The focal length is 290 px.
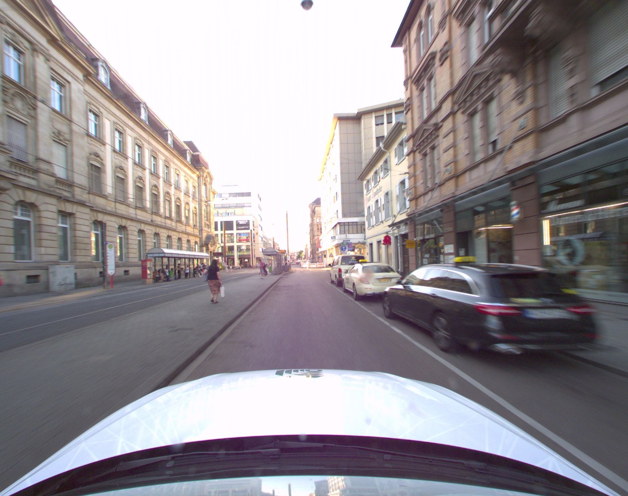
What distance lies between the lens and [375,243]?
27.1 metres

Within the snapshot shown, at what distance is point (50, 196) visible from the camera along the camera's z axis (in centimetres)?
1757

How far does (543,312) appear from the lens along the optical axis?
4125mm

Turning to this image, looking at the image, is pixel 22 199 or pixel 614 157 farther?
pixel 22 199

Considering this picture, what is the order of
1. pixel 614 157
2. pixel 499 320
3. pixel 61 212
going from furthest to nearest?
pixel 61 212, pixel 614 157, pixel 499 320

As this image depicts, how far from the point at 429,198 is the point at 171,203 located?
110ft

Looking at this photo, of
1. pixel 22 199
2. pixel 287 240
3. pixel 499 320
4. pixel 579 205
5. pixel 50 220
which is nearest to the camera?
pixel 499 320

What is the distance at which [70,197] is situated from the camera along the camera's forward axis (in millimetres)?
19254

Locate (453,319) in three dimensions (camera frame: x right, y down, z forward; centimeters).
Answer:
(218, 113, 465)

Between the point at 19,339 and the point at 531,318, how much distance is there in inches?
368

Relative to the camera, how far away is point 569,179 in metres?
8.16

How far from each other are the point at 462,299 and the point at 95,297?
633 inches

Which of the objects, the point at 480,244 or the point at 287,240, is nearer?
the point at 480,244

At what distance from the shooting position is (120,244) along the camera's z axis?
2716 cm

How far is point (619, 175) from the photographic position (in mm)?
8099

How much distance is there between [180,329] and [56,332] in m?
3.16

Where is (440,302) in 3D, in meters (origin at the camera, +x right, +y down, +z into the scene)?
(2.19, 0.96, 5.16)

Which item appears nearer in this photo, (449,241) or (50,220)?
(449,241)

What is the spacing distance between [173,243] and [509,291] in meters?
40.0

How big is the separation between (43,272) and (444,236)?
2294cm

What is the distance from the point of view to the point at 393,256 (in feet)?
72.8

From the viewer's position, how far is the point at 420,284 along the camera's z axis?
6.11 meters

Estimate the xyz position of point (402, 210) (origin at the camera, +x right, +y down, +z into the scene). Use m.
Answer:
(6.05, -2.56, 20.53)
